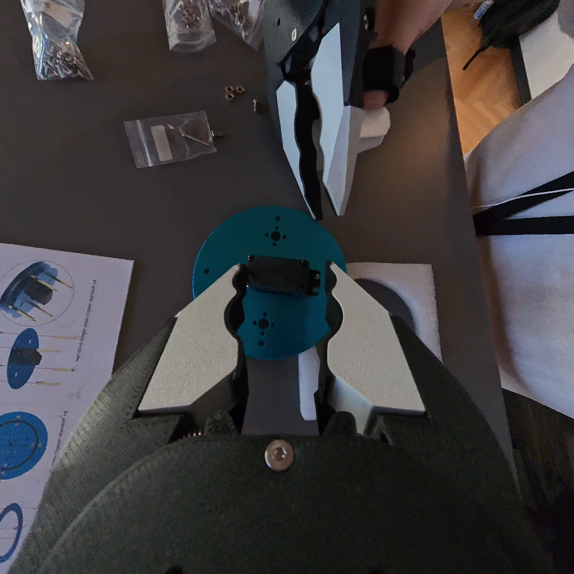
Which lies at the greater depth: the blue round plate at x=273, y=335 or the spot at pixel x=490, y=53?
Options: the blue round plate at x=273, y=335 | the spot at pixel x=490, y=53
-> the spot at pixel x=490, y=53
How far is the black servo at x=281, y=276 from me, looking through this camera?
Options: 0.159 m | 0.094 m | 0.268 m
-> 0.159 m
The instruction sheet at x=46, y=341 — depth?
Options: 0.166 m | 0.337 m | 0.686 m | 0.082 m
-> 0.166 m
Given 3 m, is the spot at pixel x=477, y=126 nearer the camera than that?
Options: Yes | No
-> Yes
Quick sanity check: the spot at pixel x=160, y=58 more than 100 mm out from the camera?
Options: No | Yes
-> Yes
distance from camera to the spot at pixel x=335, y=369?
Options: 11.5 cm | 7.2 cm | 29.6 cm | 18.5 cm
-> 7.2 cm
